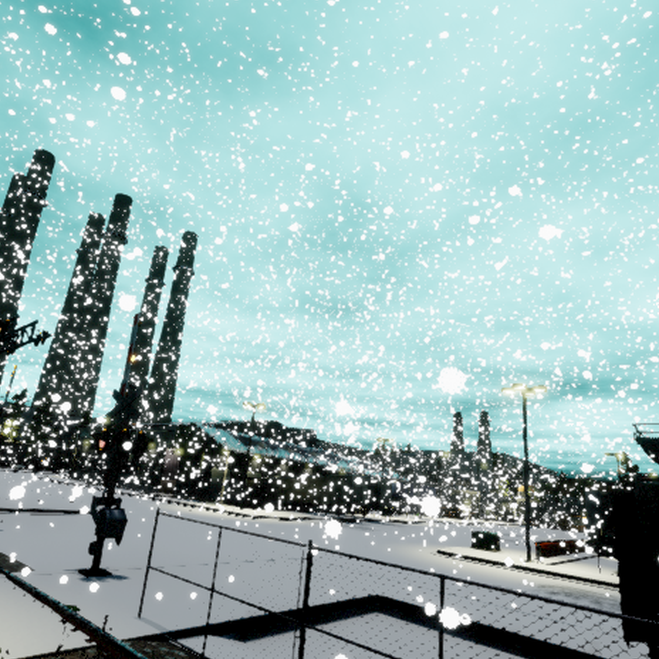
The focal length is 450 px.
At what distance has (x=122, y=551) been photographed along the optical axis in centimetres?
1594

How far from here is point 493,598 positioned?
15.6 meters

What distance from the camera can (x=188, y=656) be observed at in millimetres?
7062

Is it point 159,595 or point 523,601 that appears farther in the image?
point 523,601

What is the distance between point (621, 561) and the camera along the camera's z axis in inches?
330

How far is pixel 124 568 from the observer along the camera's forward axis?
1205 cm

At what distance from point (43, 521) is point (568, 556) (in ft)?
109

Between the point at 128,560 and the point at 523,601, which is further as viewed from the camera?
the point at 523,601

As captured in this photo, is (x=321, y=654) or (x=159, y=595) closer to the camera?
(x=321, y=654)

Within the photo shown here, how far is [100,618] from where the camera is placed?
26.1 feet

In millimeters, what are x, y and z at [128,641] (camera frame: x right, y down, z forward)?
(-3450, 5373, 7165)

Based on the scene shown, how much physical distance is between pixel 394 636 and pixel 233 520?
24677 mm

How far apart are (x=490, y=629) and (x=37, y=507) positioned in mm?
24750

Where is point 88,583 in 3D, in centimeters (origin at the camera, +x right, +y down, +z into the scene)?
(-590, 625, 1027)

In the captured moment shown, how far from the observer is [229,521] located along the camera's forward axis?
31228mm

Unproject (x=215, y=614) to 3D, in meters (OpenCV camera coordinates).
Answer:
(-2.46, 6.13, 9.10)

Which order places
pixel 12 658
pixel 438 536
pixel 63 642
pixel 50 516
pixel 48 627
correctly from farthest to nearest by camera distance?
1. pixel 438 536
2. pixel 50 516
3. pixel 48 627
4. pixel 63 642
5. pixel 12 658

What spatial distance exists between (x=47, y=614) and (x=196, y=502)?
130 feet

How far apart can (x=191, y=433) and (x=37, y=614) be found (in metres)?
42.1

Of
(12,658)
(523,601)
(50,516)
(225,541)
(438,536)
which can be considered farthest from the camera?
(438,536)

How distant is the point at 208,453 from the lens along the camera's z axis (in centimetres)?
4906

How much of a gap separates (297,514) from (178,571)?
31824 mm

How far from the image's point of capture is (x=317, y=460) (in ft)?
183
